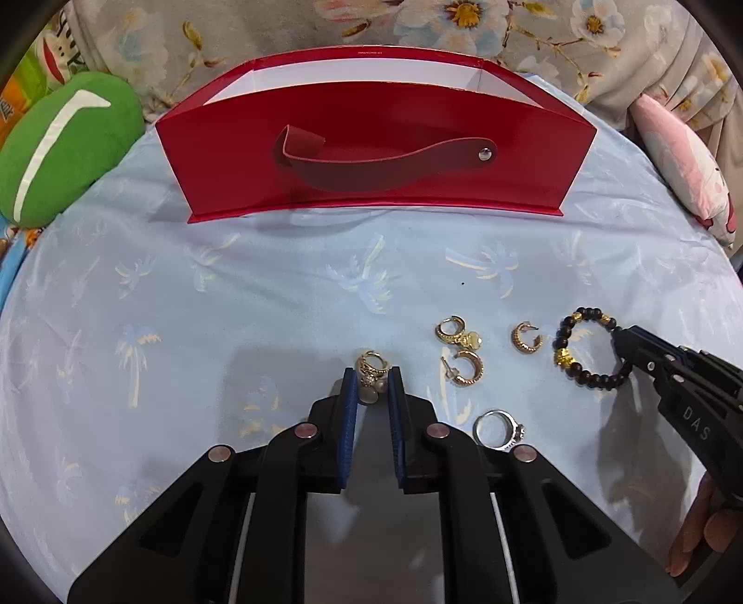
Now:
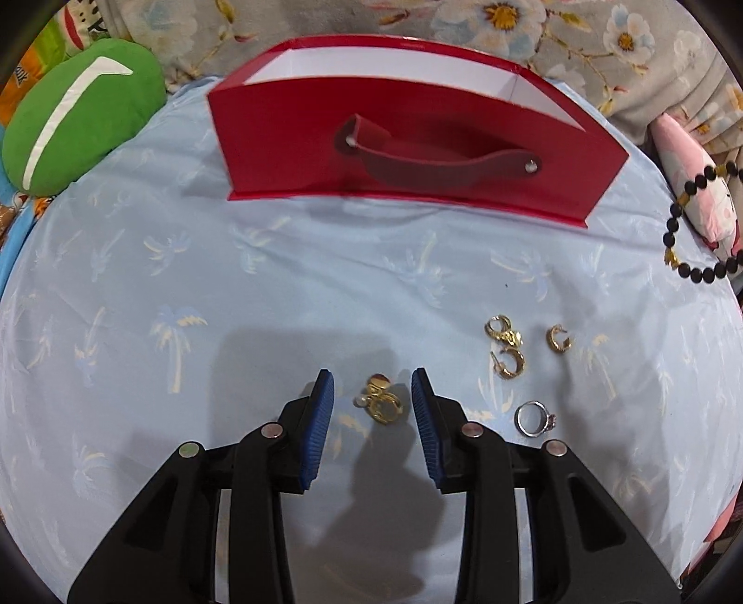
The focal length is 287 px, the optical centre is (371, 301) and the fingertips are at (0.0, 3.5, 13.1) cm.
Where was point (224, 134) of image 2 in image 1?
[174, 159]
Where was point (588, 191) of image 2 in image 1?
[557, 175]
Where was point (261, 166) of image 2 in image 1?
[213, 187]
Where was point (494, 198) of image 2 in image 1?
[451, 194]
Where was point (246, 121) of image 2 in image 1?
[192, 146]
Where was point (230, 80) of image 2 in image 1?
[181, 106]
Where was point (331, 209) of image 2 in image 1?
[278, 222]
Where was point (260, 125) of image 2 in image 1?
[205, 148]
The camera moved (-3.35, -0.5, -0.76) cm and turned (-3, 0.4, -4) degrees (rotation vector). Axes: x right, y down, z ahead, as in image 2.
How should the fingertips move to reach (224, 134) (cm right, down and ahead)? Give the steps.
Match in image 1: (174, 159)
Lens distortion: too large to triangulate
Depth by eye ≈ 15.0 cm
Right of the camera ≈ -9.9 cm
Down from the camera ≈ -11.3 cm
Offset = (right, down, depth) − fingertips = (-9.9, -11.3, 15.0) − (0.0, 3.5, 13.1) = (-9.9, -14.8, 1.9) cm
Would closing now pinch that exact spot? no
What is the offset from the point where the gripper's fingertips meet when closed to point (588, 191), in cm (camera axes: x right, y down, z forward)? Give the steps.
Match in image 1: (557, 175)
Lens distortion: too large to triangulate
Depth by eye ≈ 18.4 cm
Right of the camera ≈ 19.0 cm
Down from the camera ≈ -9.6 cm
Offset = (right, down, depth) − fingertips = (19.0, -9.6, 18.4) − (0.0, 3.5, 13.1) = (19.0, -13.1, 5.3) cm
Would closing now pinch that exact spot? no
